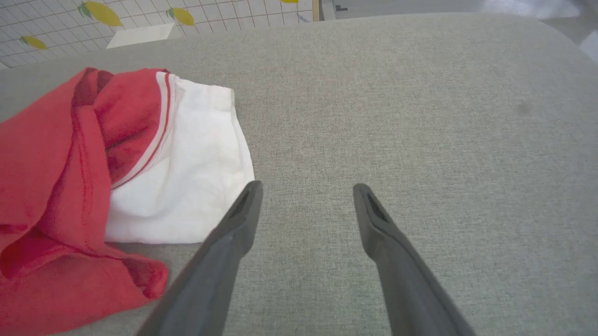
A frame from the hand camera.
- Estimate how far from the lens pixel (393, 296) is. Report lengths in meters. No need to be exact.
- Roughly 0.07 m.
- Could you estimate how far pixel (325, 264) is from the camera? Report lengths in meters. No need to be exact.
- Roughly 0.15 m.
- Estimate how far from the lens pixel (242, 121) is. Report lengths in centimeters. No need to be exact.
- Roughly 21 cm.
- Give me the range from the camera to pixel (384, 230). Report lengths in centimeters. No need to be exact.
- Roughly 8 cm.
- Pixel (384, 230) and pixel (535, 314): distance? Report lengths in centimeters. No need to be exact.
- Roughly 14 cm.
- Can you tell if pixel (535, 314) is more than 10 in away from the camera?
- No.
